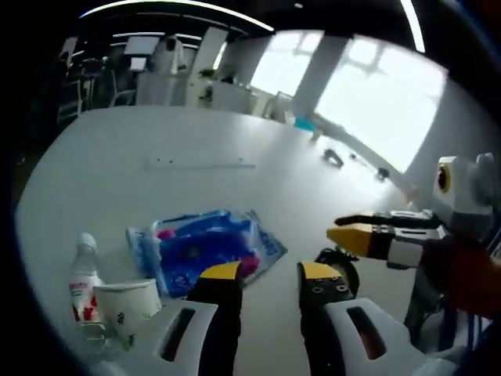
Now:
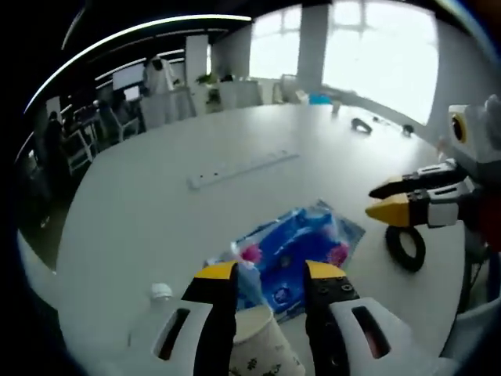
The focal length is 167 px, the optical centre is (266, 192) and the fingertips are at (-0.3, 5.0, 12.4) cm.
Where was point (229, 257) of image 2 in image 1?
[149, 232]
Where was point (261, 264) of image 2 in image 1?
[167, 245]
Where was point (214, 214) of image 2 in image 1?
[153, 194]
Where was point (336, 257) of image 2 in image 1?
[246, 265]
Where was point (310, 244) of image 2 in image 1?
[221, 243]
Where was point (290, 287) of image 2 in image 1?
[190, 277]
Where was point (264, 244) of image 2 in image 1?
[180, 231]
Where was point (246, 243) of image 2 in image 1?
[166, 225]
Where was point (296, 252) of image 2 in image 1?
[204, 247]
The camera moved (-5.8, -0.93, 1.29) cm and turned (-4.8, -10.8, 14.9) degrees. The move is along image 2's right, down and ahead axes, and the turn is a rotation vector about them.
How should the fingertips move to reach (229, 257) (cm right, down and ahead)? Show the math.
In image 1: (149, 232)
Lens distortion: too large to triangulate
Estimated depth ≈ 19.5 cm
Right of the camera ≈ -4.7 cm
Down from the camera ≈ 8.1 cm
From the fingertips = (right, down, depth) - fingertips = (-4.7, 8.1, 19.5) - (-0.3, 5.0, 12.4) = (-4.4, 3.1, 7.1) cm
If I closed now, would that point be between the fingertips? no
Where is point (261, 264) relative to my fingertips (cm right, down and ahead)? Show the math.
In image 1: (167, 245)
Lens distortion: too large to triangulate
Estimated depth ≈ 15.8 cm
Right of the camera ≈ -0.6 cm
Down from the camera ≈ 7.3 cm
From the fingertips = (right, down, depth) - fingertips = (-0.6, 7.3, 15.8) - (-0.3, 5.0, 12.4) = (-0.3, 2.3, 3.4) cm
If I closed now, would that point be between the fingertips? no
